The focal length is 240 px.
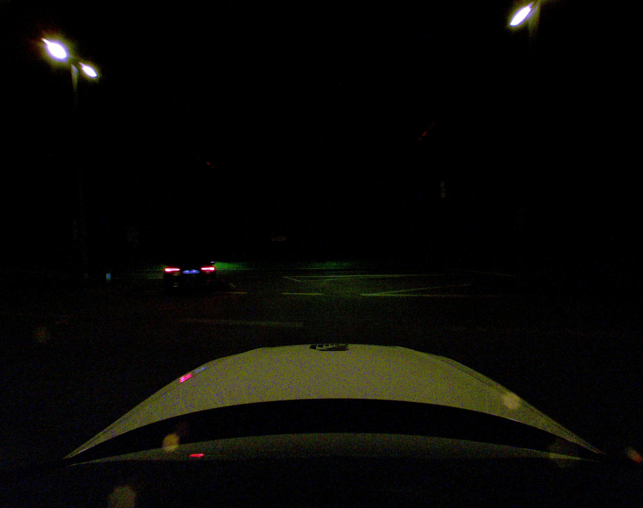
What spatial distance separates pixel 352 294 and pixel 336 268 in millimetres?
13532

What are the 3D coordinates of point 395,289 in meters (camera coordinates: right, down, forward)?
(2.80, 1.47, 9.69)

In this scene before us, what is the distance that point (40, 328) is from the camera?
5.23 meters

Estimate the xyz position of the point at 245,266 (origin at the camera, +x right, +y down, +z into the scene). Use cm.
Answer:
(-776, 135, 2325)

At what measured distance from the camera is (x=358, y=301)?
7.45 m

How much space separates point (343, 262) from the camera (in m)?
23.2

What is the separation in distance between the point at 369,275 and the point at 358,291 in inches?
237

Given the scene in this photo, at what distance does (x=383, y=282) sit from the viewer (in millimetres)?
11786

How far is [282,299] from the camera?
26.4 ft

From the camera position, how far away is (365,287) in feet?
34.4

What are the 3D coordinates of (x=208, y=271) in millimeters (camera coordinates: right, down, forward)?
(-4444, 725, 9093)

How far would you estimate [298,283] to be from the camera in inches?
476

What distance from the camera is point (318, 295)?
853 centimetres

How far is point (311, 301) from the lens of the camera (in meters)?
7.54
